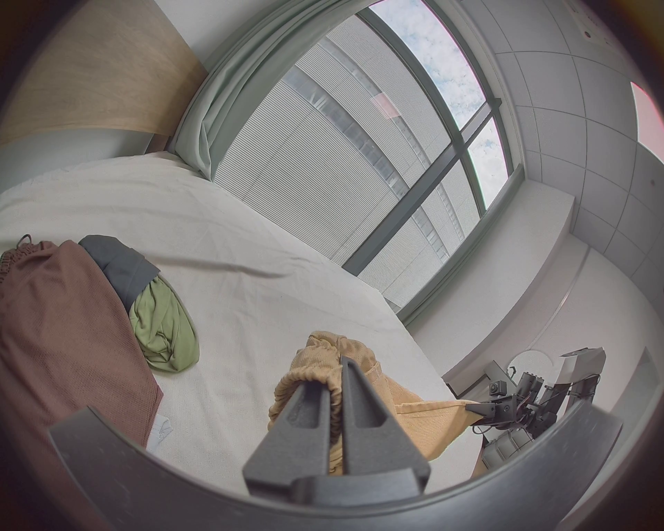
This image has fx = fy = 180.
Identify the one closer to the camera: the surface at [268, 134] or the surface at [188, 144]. The surface at [188, 144].
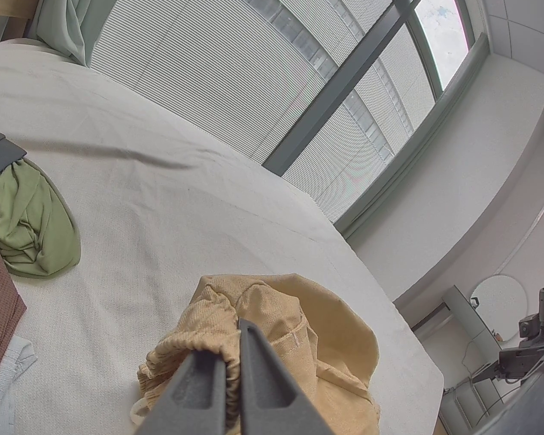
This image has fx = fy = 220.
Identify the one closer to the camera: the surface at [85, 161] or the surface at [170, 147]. The surface at [85, 161].
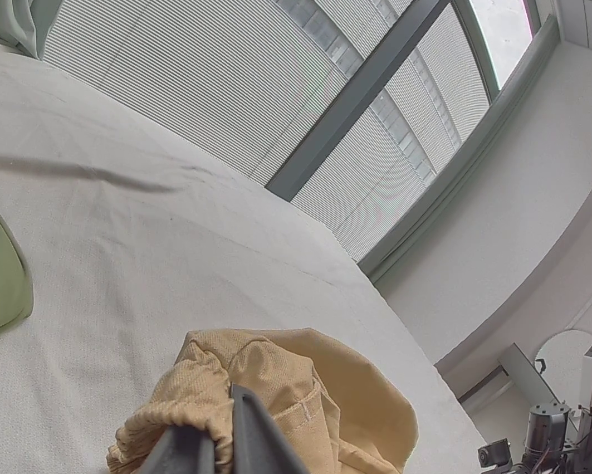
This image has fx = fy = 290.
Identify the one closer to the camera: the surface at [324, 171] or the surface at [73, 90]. The surface at [73, 90].
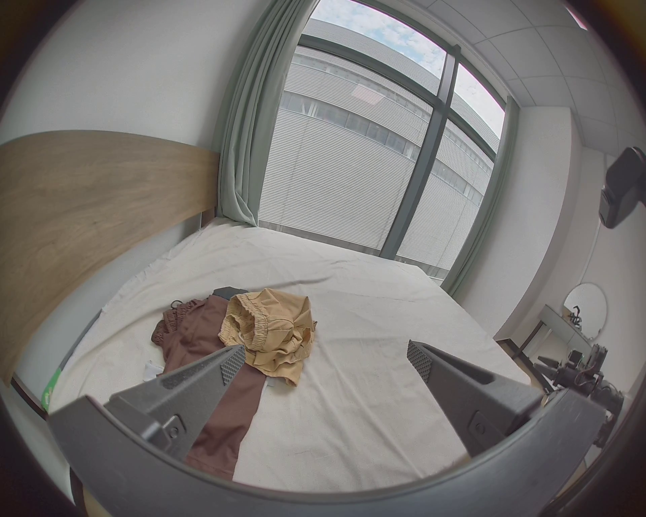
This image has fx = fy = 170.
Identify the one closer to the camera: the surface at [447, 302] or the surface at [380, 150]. The surface at [447, 302].
